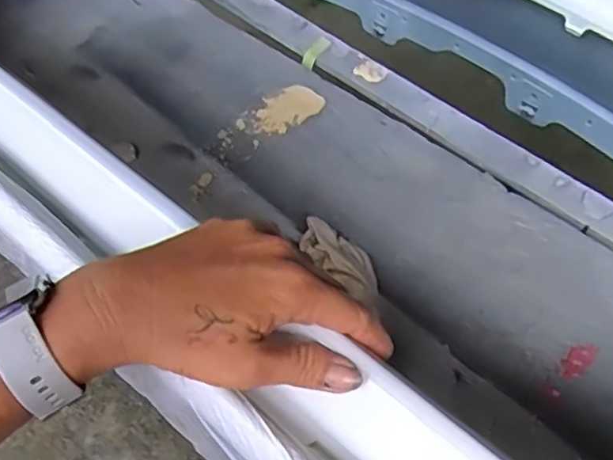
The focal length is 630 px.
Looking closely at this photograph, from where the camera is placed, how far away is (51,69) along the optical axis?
2.815ft

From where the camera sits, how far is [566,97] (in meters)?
0.704

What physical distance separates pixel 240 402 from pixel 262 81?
0.579 m

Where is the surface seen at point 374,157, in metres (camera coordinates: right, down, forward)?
(0.079, -0.083, 0.735)

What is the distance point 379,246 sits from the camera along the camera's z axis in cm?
66.0

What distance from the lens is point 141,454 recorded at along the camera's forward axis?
4.523 ft

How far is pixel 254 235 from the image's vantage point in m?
0.333

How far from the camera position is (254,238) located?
1.088ft

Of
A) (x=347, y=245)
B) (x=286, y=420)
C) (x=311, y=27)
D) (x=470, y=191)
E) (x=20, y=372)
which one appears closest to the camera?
(x=20, y=372)

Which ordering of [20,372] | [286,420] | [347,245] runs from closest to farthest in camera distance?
[20,372]
[286,420]
[347,245]

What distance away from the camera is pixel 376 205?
0.694 metres

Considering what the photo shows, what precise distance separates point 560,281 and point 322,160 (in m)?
0.288

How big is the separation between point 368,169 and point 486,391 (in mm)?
279

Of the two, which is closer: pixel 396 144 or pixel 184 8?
pixel 396 144

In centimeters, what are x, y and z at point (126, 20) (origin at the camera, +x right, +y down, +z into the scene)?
(-25.8, -29.9, 91.1)

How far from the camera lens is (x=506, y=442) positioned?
0.557 meters

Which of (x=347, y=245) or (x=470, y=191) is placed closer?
(x=347, y=245)

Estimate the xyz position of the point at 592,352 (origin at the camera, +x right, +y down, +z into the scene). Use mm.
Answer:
(270, 116, 596)

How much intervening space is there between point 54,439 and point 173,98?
976mm

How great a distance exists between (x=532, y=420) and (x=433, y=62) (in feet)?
4.930

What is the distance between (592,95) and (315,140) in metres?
0.305

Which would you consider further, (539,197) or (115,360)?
(539,197)

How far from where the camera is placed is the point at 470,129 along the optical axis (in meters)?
0.786
